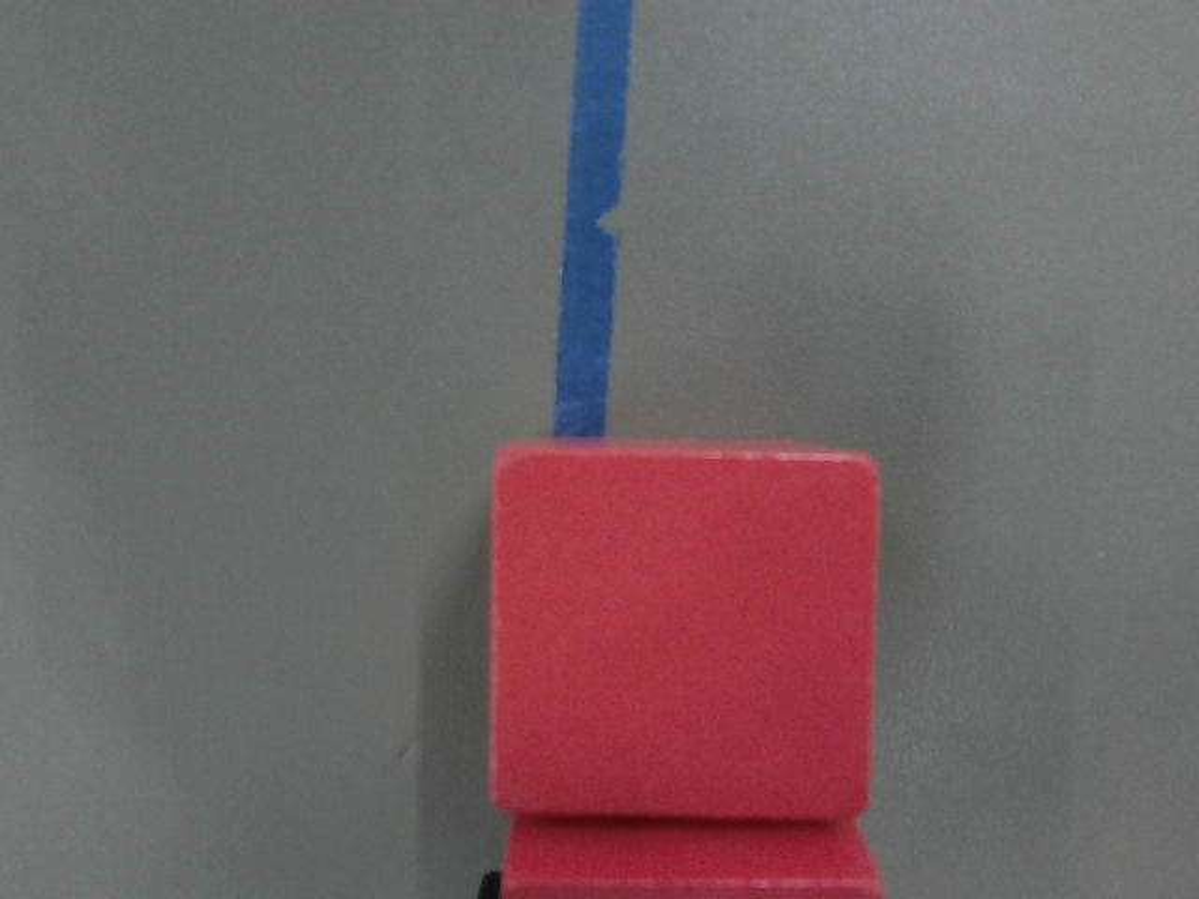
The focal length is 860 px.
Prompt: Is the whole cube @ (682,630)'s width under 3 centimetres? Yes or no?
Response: No

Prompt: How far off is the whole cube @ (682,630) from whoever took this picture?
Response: 4.5 inches

